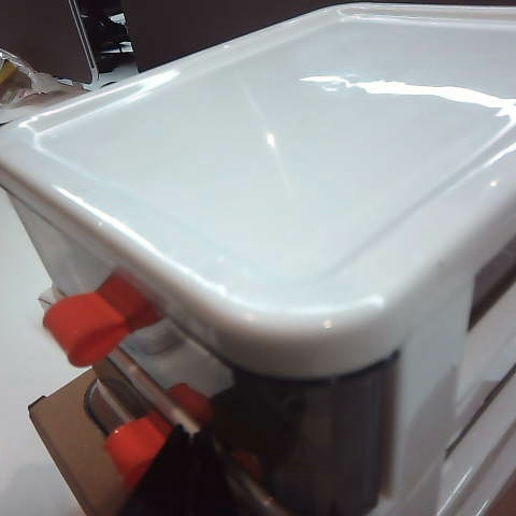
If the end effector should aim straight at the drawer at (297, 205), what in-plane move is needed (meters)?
right by 0.019 m, then up by 0.044 m
